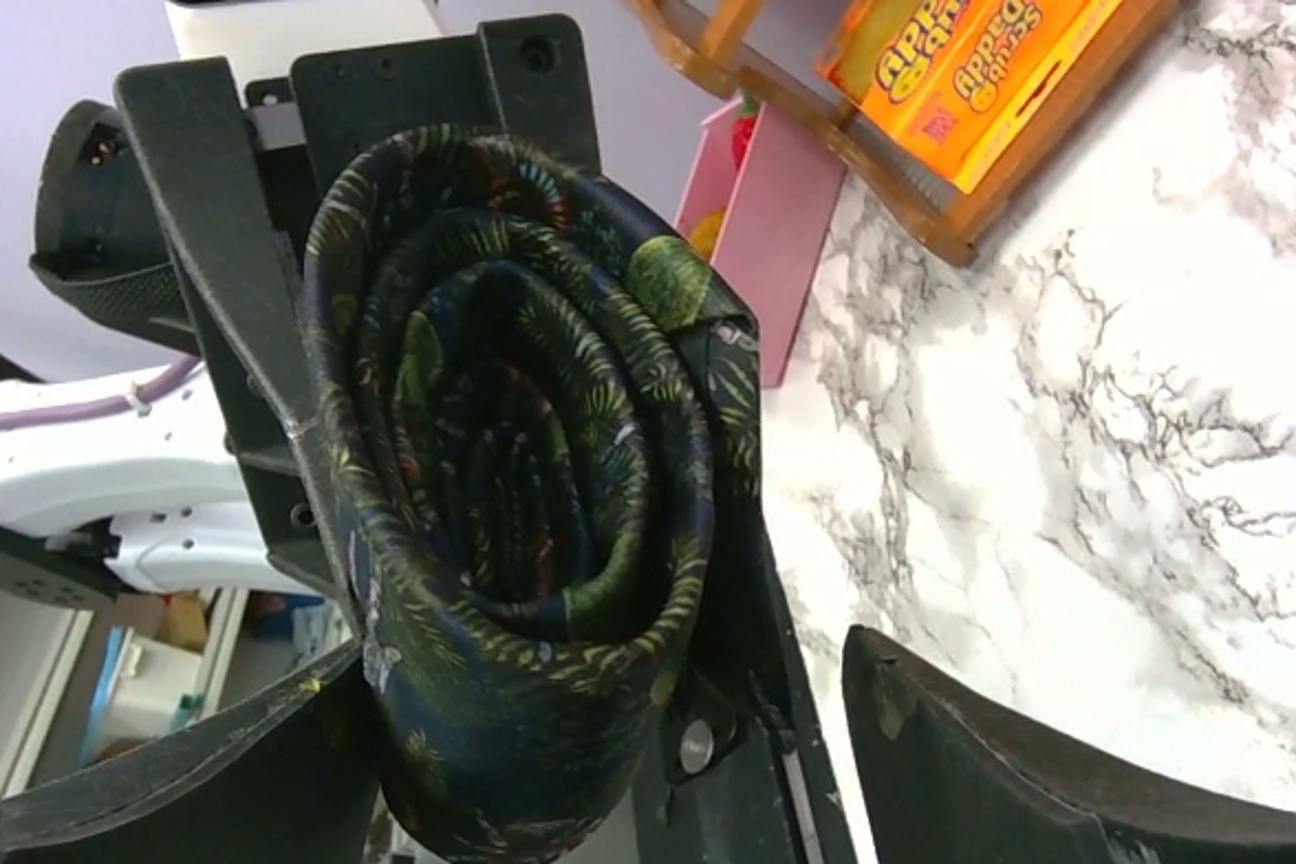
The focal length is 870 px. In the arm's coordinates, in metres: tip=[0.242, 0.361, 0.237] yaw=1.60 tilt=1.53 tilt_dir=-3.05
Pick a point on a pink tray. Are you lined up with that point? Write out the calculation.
Pink tray: at (774, 199)
Where the gripper would land, going straight down: (1250, 846)
Error right in the picture: about -0.096 m
Error up in the picture: about 0.402 m
Picture right, in the arm's axes = (cos(yaw), sin(yaw)) = (cos(1.60), sin(1.60)) = (-0.029, 1.000)
Picture up, in the arm's axes = (-sin(yaw), cos(yaw)) = (-1.000, -0.029)
Move = error right * picture right + error up * picture up = -0.096 * (-0.029, 1.000) + 0.402 * (-1.000, -0.029) = (-0.399, -0.108) m
Target = tip + move = (0.242, 0.361) + (-0.399, -0.108) = (-0.157, 0.253) m
Length of the move = sqrt((-0.399)^2 + (-0.108)^2) = 0.413 m
Lined up (within 0.02 m)? 0.413 >= 0.02, so no
